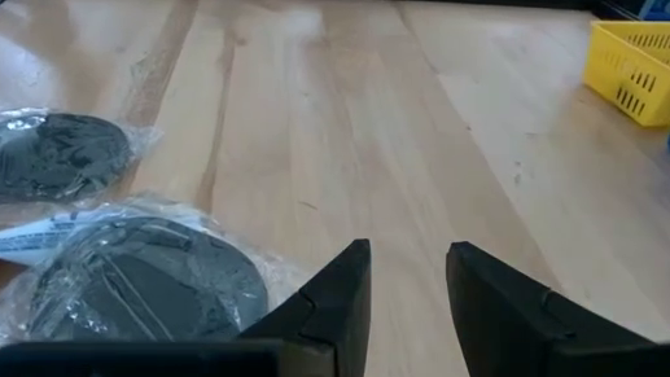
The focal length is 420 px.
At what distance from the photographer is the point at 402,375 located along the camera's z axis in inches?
7.06

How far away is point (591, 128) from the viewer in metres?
0.337

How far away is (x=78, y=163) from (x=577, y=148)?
342 millimetres

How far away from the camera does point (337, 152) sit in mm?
292

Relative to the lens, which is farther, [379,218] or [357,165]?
[357,165]

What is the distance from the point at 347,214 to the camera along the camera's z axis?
249 mm

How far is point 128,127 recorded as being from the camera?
296 mm

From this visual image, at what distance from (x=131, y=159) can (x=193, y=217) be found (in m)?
0.100

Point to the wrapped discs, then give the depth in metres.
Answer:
(39,153), 0.257 metres

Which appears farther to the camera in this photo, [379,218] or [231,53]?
[231,53]

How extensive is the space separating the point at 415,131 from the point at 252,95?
13.2 centimetres

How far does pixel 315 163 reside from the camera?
28.1 cm

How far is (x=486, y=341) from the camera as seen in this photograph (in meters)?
0.078

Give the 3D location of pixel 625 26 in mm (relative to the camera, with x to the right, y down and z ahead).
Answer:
(279, -156, 382)

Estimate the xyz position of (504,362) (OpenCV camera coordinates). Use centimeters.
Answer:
(2.9, 3.0, 7.0)

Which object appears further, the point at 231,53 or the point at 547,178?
the point at 231,53

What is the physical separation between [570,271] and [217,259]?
0.609 feet

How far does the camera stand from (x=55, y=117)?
280 mm
